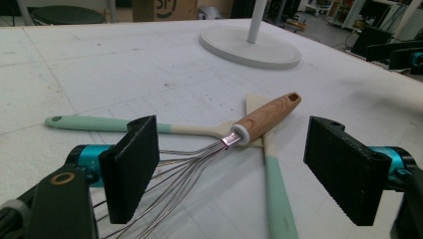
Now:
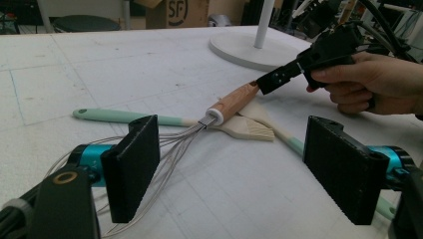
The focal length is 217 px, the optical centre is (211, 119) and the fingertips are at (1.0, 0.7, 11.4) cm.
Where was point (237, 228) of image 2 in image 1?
out of view
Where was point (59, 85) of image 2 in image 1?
[30, 87]
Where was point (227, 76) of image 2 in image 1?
[220, 74]
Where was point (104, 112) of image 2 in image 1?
[82, 119]
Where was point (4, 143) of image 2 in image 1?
out of view
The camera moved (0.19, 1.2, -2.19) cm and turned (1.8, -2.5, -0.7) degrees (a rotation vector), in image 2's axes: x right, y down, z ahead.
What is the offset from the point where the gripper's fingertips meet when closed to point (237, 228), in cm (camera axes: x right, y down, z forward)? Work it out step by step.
Match in image 1: out of view, so can't triangulate
Estimated depth ~ 14.9 cm
Right of the camera = (x - centre x) * depth / focal length = (237 - 211) * 14.9 / 217 = 1.8 cm
Down from the camera = (y - centre y) * depth / focal length = (228 - 119) * 14.9 / 217 = 7.5 cm
From the fingertips = (right, down, depth) - fingertips = (1.8, 7.5, 14.9) - (1.0, 0.7, 11.4) = (0.8, 6.8, 3.5) cm
Would the fingertips close on that exact spot? no
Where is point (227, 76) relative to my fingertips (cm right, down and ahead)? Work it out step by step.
Match in image 1: (220, 74)
Lens distortion: small
Corrected for the turn = (220, 74) rotated by (-1.8, 2.5, 0.7) degrees = (230, 81)
Parallax in y = 81 - 76 = 5 px, too small to triangulate
Estimated depth ~ 34.8 cm
Right of the camera = (x - centre x) * depth / focal length = (227 - 211) * 34.8 / 217 = 2.6 cm
Down from the camera = (y - centre y) * depth / focal length = (76 - 119) * 34.8 / 217 = -6.9 cm
From the fingertips = (right, down, depth) - fingertips = (2.6, -6.9, 34.8) - (1.0, 0.7, 11.4) = (1.6, -7.6, 23.4) cm
Would the fingertips close on that exact spot? no
